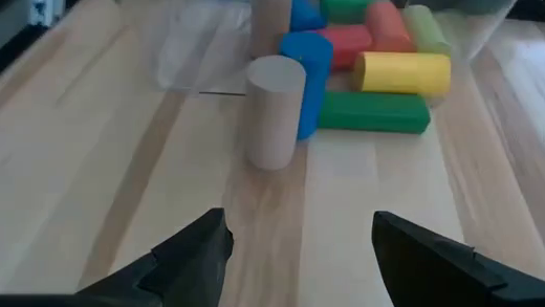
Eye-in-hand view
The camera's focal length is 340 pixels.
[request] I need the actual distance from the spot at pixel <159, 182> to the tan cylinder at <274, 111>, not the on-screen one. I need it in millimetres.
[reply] 79 mm.
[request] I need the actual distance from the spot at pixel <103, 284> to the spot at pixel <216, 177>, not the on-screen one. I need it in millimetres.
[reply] 140 mm.
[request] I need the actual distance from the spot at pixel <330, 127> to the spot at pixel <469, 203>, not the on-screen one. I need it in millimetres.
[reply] 95 mm.
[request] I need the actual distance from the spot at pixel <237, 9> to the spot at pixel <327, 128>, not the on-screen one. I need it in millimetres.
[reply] 177 mm.
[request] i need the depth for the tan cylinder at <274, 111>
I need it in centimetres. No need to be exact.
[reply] 17 cm.
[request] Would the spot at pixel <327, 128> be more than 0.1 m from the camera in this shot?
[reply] Yes.
